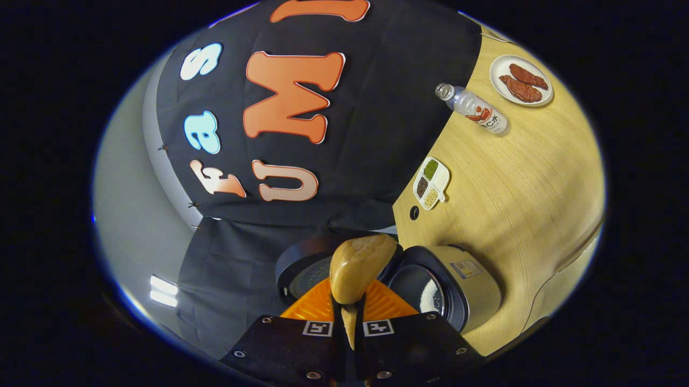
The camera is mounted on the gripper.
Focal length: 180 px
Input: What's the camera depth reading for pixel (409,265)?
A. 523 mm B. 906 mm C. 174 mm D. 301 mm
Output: D.
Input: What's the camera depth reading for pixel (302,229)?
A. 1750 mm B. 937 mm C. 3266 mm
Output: B.
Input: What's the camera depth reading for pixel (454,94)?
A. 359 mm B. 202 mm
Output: B.
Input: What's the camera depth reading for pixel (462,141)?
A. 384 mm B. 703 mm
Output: A.
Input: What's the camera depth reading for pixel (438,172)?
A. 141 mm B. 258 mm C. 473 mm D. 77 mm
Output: C.
